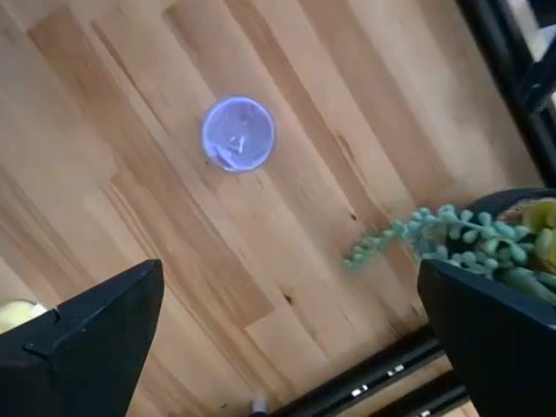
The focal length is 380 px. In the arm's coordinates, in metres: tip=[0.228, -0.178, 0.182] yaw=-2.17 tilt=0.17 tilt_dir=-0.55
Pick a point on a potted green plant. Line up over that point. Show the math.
Potted green plant: at (498, 236)
Going straight down, the gripper lands at: (279, 185)
Error right in the picture ≈ 0.139 m
Error up in the picture ≈ -0.024 m
Picture right, in the arm's axes = (cos(yaw), sin(yaw)) = (cos(-2.17), sin(-2.17)) = (-0.564, -0.826)
Picture up, in the arm's axes = (-sin(yaw), cos(yaw)) = (0.826, -0.564)
Move = error right · picture right + error up · picture up = 0.139 · (-0.564, -0.826) + (-0.024) · (0.826, -0.564) = (-0.098, -0.101) m
New position = tip + move = (0.228, -0.178) + (-0.098, -0.101) = (0.130, -0.279) m
Distance to move = √((-0.098)² + (-0.101)²) = 0.141 m
Lined up to begin with (within 0.02 m)? 0.141 ≥ 0.02, so no
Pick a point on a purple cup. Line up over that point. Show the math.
Purple cup: at (238, 132)
Going straight down, the gripper lands at: (279, 185)
Error right in the picture ≈ -0.030 m
Error up in the picture ≈ 0.041 m
Picture right, in the arm's axes = (cos(yaw), sin(yaw)) = (cos(-2.17), sin(-2.17)) = (-0.564, -0.826)
Picture up, in the arm's axes = (-sin(yaw), cos(yaw)) = (0.826, -0.564)
Move = error right · picture right + error up · picture up = -0.030 · (-0.564, -0.826) + 0.041 · (0.826, -0.564) = (0.051, 0.002) m
New position = tip + move = (0.228, -0.178) + (0.051, 0.002) = (0.279, -0.176) m
Distance to move = √(0.051² + 0.002²) = 0.051 m
Lined up to begin with (within 0.02 m)? 0.051 ≥ 0.02, so no
